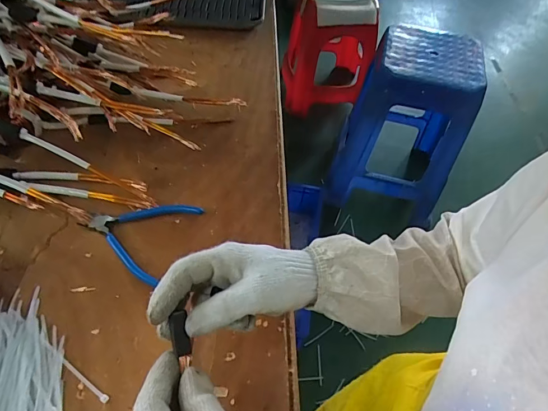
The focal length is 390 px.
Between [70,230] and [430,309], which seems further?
[70,230]

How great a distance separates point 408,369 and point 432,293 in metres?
0.141

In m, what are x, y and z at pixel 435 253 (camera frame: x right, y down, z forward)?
(0.164, 0.049, 0.393)

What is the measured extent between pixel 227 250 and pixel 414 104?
3.175 feet

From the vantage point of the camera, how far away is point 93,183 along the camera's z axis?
506mm

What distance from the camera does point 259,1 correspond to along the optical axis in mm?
750

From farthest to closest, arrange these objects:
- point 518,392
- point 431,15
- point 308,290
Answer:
point 431,15, point 308,290, point 518,392

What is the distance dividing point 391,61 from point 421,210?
1.916ft

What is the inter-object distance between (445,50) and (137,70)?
1009mm

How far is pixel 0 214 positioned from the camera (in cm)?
48.4

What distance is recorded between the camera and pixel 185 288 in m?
0.305

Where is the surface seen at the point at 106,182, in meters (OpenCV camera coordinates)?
(-0.220, -0.031, 0.505)

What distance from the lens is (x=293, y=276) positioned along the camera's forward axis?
32.2cm

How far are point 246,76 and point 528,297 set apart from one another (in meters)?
0.565

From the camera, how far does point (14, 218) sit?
1.581ft

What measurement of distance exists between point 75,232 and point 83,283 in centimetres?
7.1

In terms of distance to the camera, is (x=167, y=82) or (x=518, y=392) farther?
(x=167, y=82)

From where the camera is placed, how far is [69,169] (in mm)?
533

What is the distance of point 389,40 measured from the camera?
120.0 centimetres

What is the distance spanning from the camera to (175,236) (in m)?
0.486

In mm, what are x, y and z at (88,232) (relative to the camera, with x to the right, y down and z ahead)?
(-230, 34, 474)

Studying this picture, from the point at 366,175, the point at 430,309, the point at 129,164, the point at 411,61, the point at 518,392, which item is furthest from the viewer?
the point at 366,175

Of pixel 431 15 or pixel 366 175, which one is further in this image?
pixel 431 15
